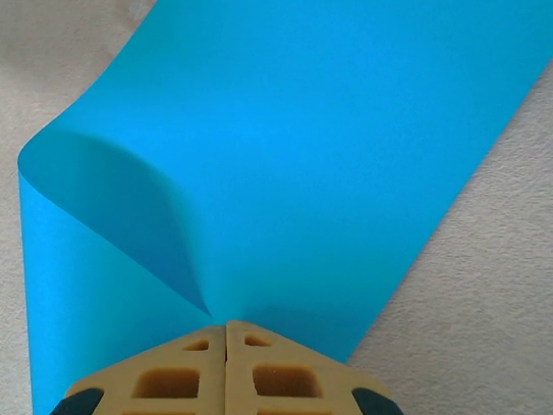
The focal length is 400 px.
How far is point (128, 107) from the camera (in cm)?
11.7
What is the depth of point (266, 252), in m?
0.10
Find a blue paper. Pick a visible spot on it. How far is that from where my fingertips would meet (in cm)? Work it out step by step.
Where the fingertips would meet: pixel (228, 342), depth ~ 9.4 cm
Blue paper: pixel (272, 149), depth ~ 10.2 cm
Forward = object depth - fingertip depth = 10.2 - 9.4 = 0.8 cm
Right of the fingertips ~ 1.1 cm
Down from the fingertips ~ -4.6 cm
Straight-line distance = sqrt(forward**2 + right**2 + down**2) = sqrt(0.8**2 + 1.1**2 + (-4.6)**2) = 4.8 cm
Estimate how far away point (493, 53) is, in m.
0.09
